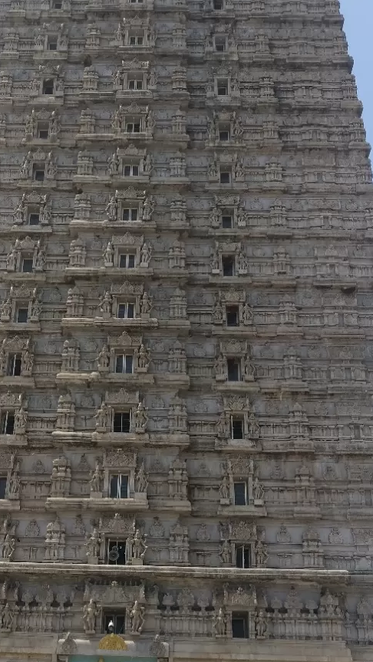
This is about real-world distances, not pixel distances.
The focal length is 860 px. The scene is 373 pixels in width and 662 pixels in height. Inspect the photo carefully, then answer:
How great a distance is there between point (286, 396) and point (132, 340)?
5.95m

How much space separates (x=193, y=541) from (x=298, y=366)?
24.9 feet

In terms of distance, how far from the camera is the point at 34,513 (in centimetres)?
2853

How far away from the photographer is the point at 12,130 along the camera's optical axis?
37.2 metres

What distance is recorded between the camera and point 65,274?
33233mm

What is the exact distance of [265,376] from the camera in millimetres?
31789

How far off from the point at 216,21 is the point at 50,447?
22738 mm

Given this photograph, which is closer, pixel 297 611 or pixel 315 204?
pixel 297 611

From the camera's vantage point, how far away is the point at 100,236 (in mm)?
34481

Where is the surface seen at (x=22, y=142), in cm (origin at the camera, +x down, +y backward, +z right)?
(-808, -3650, -702)

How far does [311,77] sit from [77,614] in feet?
84.0

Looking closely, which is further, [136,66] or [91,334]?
[136,66]

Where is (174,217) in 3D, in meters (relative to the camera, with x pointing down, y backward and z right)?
(-4.64, -35.07, -0.49)

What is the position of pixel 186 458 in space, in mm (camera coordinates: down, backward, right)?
(4423, -30011, 2)

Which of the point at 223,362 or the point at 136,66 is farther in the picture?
the point at 136,66

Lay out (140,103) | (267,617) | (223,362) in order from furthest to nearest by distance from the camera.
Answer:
(140,103)
(223,362)
(267,617)

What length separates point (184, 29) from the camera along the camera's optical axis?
4012cm

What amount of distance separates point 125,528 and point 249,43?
23864 millimetres

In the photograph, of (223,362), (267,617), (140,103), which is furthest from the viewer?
(140,103)

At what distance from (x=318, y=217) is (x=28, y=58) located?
15.5 meters

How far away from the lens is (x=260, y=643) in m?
26.2

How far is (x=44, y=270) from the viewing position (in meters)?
33.5

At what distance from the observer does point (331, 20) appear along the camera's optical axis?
1605 inches
